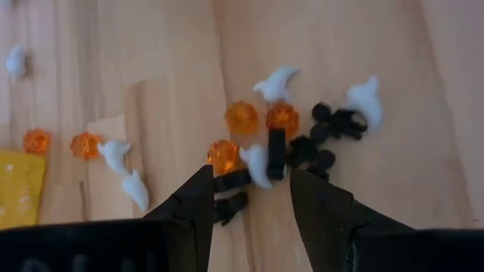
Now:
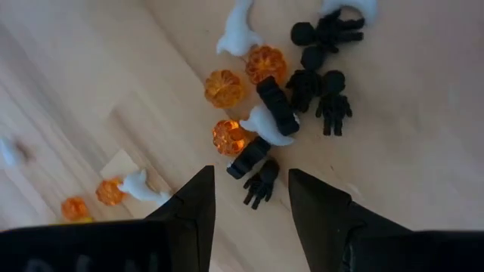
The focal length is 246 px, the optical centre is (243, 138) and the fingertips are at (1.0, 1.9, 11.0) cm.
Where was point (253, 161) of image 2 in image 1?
[232, 185]
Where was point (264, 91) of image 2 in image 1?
[272, 136]
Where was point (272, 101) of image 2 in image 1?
[274, 147]
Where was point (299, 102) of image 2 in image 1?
[293, 158]
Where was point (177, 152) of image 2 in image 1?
[170, 145]
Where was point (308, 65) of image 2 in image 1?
[314, 136]
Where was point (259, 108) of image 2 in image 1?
[261, 147]
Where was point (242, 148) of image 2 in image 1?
[227, 171]
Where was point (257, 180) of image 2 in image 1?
[225, 203]
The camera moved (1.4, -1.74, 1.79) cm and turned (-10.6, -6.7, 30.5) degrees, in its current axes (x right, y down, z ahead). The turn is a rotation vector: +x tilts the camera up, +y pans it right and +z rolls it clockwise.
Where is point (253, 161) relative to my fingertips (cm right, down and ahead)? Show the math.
In image 1: (232, 185)
Lens distortion: small
With the camera's turn undone = (232, 185) rotated by (10.6, 6.7, -30.5) degrees = (273, 133)
Shift in y = 133 - 161 = -28 px
Pixels from centre = 133 - 138 = -5 px
Depth = (focal length * move down - pixels from centre * move ahead) / shift = (246 * (-1.74) - (-5) * 1.79) / (-28) = (-428.04 - (-8.95)) / (-28) = -419.09 / (-28) = 15.0 cm
Right of the camera = (x - centre x) * depth / focal length = (253 - 243) * 15.0 / 246 = 0.6 cm
Down from the camera = (y - centre y) * depth / focal length = (161 - 138) * 15.0 / 246 = 1.4 cm
Offset = (right, down, depth) - fingertips = (0.6, 1.4, 15.0) - (1.0, 1.9, 11.0) = (-0.4, -0.5, 4.0) cm
Is that point where the fingertips would close? no
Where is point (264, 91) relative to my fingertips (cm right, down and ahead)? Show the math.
In image 1: (272, 136)
Lens distortion: small
With the camera's turn undone = (272, 136) rotated by (10.6, 6.7, -30.5) degrees = (284, 69)
Shift in y = 69 - 91 = -22 px
Pixels from centre = 69 - 138 = -69 px
Depth = (focal length * move down - pixels from centre * move ahead) / shift = (246 * (-1.74) - (-69) * 1.79) / (-22) = (-428.04 - (-123.51)) / (-22) = -304.53 / (-22) = 13.8 cm
Right of the camera = (x - centre x) * depth / focal length = (264 - 243) * 13.8 / 246 = 1.2 cm
Down from the camera = (y - centre y) * depth / focal length = (91 - 138) * 13.8 / 246 = -2.6 cm
Offset = (right, down, depth) - fingertips = (1.2, -2.6, 13.8) - (1.0, 1.9, 11.0) = (0.2, -4.5, 2.8) cm
Is that point where the fingertips would close? no
